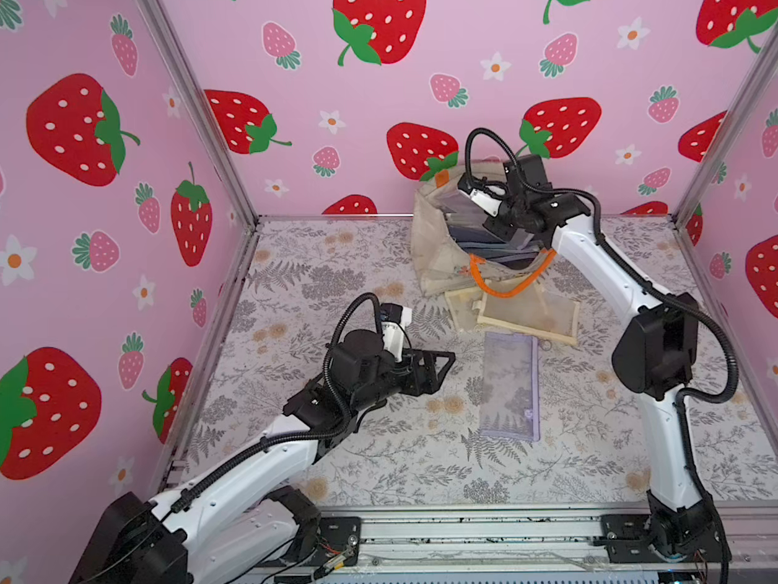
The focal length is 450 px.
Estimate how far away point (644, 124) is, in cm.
106.4
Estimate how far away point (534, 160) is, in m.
0.731
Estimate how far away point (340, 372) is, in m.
0.613
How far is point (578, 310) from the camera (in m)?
1.047
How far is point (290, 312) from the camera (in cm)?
104.8
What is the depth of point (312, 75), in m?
0.966
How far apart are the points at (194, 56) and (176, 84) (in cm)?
6.9
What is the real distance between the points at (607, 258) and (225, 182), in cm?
95.3
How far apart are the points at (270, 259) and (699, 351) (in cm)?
103.5
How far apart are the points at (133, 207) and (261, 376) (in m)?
0.405
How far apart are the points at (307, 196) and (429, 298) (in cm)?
45.0
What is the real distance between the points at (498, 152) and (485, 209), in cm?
15.1
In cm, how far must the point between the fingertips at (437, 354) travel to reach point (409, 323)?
9.6
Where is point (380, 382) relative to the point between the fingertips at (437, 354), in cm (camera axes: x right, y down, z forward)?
-8.4, 1.8, -12.2
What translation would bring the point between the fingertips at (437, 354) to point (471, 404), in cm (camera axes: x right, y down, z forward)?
6.6, 12.3, 10.8
